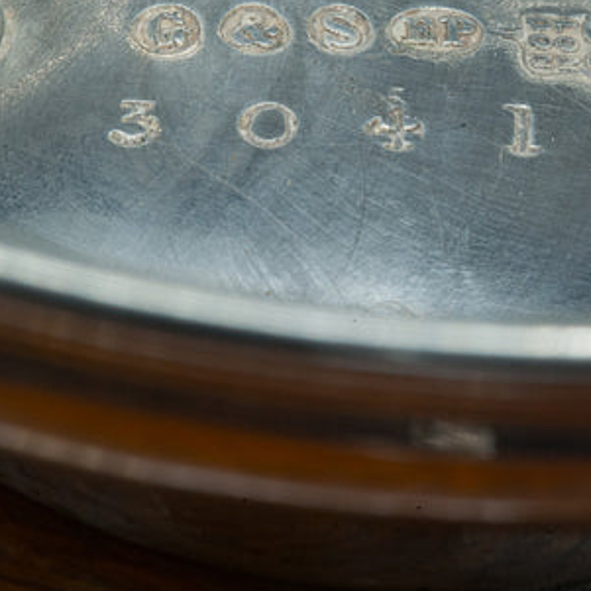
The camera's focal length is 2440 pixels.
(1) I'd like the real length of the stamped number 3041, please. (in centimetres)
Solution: That's around 1.9 centimeters.
